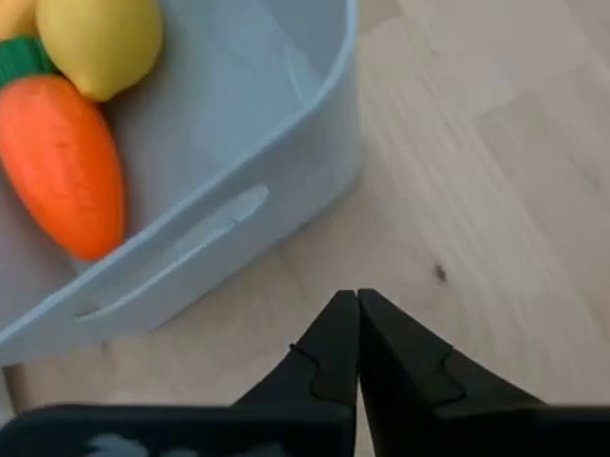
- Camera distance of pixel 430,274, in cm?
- Roughly 15.1 centimetres
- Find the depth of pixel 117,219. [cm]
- Roughly 16.8 centimetres
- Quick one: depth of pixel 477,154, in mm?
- Roughly 154 millimetres
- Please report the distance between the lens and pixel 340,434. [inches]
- Roughly 1.3 inches
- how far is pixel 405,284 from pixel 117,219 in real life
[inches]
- Roughly 4.1 inches
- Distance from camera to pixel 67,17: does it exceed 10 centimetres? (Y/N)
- Y
